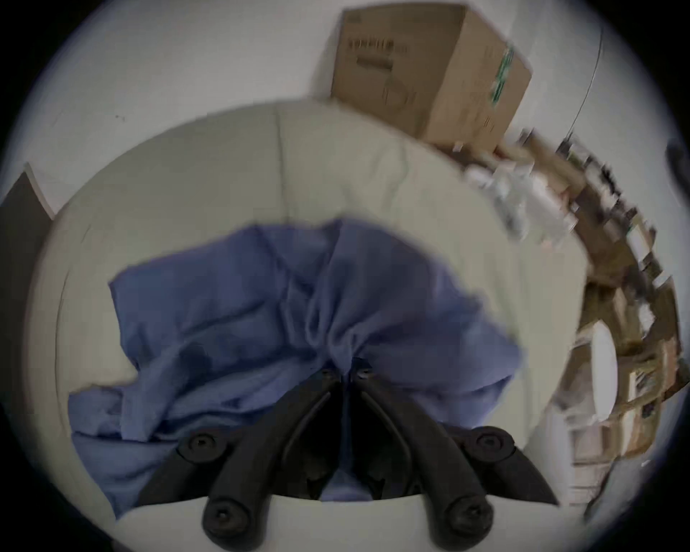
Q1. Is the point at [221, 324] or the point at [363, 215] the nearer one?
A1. The point at [221, 324], it seems.

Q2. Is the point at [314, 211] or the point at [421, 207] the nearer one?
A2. The point at [314, 211], it seems.

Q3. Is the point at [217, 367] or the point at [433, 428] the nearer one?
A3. The point at [433, 428], it seems.

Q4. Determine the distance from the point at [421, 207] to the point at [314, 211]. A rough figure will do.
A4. About 16 cm.

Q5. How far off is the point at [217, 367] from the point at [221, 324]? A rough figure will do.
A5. roughly 4 cm

